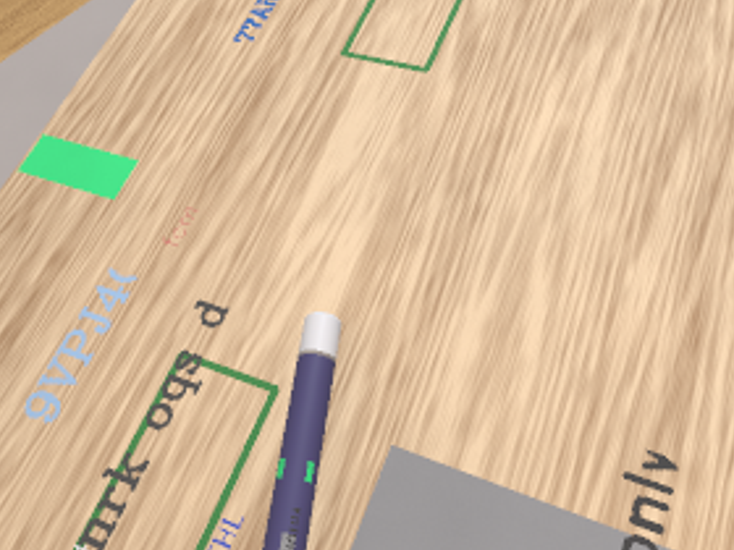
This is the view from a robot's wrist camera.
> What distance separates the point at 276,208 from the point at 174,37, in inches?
about 3.4 in
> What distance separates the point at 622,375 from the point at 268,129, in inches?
about 5.0 in
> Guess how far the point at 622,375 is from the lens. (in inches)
about 8.8 in
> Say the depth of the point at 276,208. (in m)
about 0.262 m
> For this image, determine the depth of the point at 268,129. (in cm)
about 27.7 cm
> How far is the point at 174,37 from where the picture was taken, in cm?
about 30.3 cm
